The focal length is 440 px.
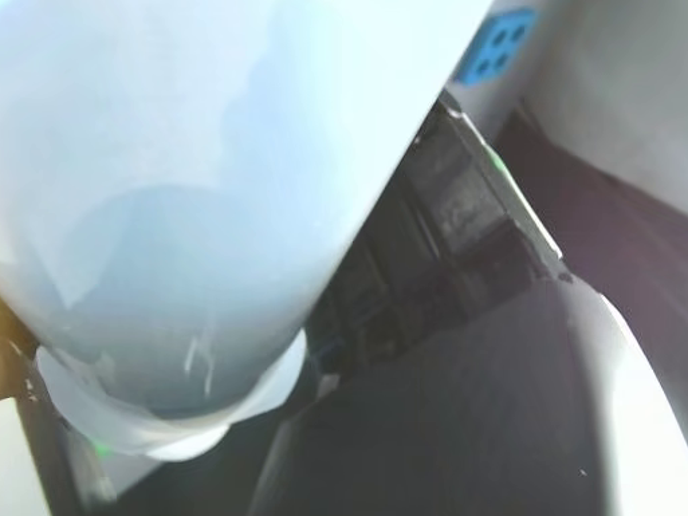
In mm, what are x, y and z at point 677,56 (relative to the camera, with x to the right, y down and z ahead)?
(256, -155, 324)

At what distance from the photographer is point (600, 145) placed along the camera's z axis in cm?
42.8

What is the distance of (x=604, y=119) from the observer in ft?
1.34

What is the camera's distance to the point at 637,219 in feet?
1.38

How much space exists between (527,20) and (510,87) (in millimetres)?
93

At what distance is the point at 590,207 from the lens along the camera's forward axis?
0.46m

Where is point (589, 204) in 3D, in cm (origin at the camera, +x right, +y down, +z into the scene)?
(26.3, -5.8, 45.7)

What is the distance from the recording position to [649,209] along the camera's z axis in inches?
16.22

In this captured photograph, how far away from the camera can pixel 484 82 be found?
32.1 centimetres

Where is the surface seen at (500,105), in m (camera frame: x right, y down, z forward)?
(0.136, -0.133, 0.381)

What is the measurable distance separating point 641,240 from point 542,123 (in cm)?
16.1

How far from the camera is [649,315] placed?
42.0 centimetres

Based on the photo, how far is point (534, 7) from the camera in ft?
0.93

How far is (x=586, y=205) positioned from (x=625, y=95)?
119 millimetres

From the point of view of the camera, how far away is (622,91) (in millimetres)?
377
